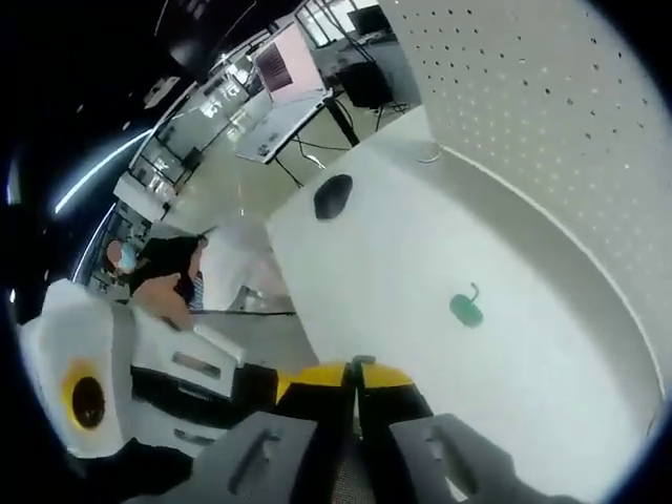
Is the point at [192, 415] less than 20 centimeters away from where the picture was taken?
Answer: yes
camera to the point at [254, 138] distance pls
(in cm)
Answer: Roughly 57.2 centimeters.
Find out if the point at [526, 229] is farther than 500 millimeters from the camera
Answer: no
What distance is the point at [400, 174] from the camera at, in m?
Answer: It's roughly 0.375 meters from the lens.
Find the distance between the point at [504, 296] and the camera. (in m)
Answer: Around 0.215 meters.
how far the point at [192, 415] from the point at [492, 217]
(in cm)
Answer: roughly 37.2 centimeters
